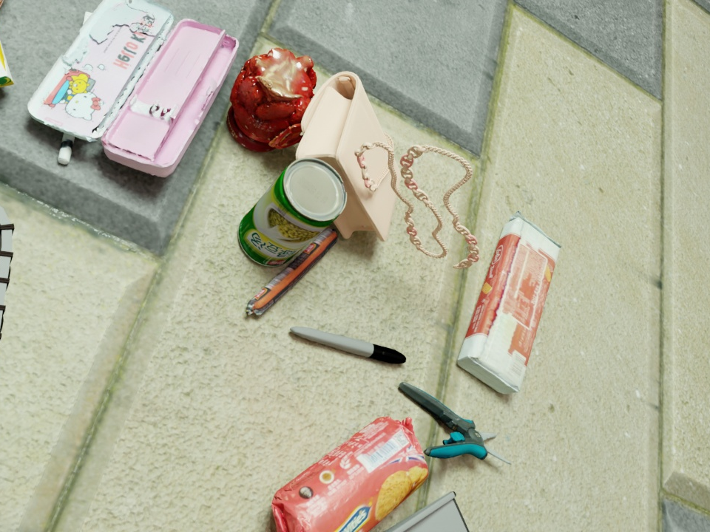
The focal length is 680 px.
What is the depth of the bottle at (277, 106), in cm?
72.1
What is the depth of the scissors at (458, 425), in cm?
71.8
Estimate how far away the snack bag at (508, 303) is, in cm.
81.8
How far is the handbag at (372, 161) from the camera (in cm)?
70.2
